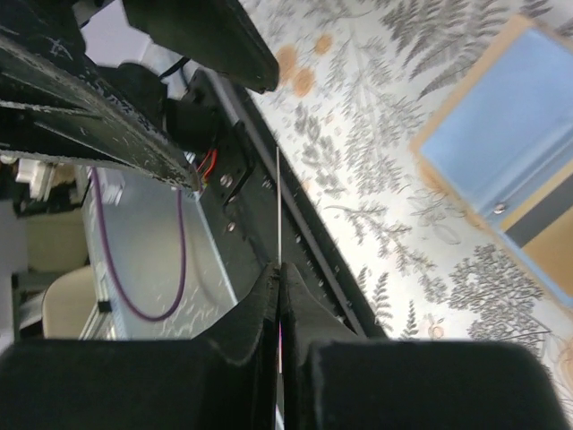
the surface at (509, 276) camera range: 23.5 centimeters
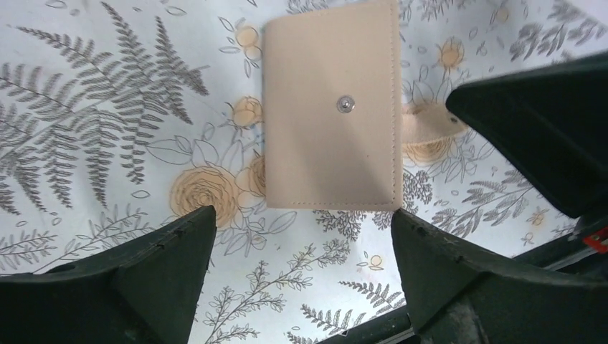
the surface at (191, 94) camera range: 17.6 centimeters
